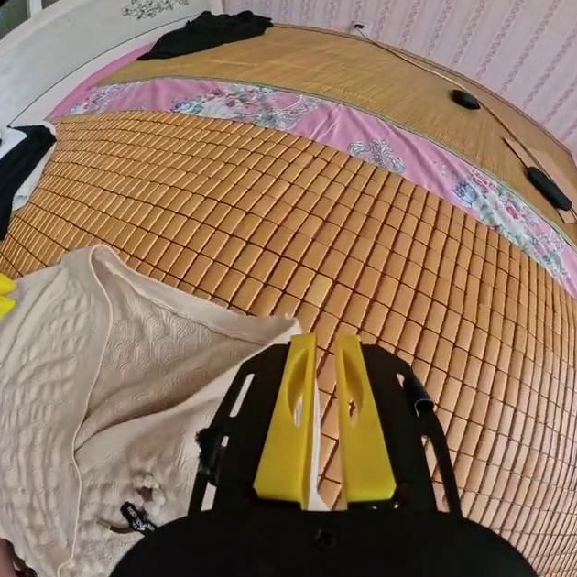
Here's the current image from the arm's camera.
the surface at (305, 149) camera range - 42 cm
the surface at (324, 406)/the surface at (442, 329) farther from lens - The surface at (442, 329)
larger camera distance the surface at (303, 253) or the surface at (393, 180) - The surface at (393, 180)
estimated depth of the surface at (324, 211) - 36 cm
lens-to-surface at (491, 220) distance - 38 cm
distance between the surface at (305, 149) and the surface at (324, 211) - 15 cm
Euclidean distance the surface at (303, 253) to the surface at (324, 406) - 18 cm
